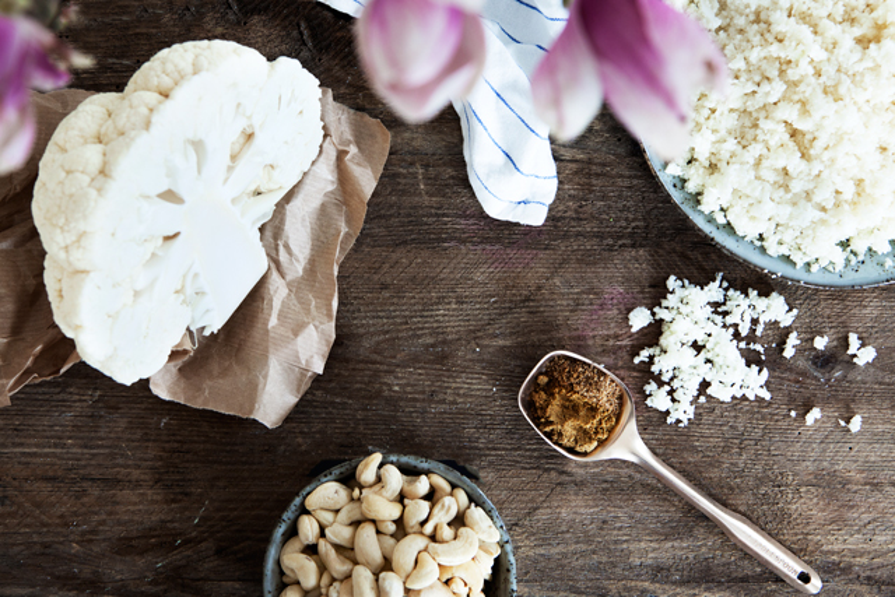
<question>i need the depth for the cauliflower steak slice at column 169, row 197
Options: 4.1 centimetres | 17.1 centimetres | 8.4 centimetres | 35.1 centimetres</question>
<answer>35.1 centimetres</answer>
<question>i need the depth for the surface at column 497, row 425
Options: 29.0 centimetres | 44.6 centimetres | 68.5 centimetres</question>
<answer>44.6 centimetres</answer>
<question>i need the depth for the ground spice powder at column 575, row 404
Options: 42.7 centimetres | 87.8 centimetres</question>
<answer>42.7 centimetres</answer>
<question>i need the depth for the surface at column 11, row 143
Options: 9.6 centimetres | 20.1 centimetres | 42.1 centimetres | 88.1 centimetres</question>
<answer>20.1 centimetres</answer>
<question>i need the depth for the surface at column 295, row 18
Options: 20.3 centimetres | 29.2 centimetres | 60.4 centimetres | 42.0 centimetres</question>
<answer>42.0 centimetres</answer>
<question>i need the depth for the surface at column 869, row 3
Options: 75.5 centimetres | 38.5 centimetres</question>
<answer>38.5 centimetres</answer>
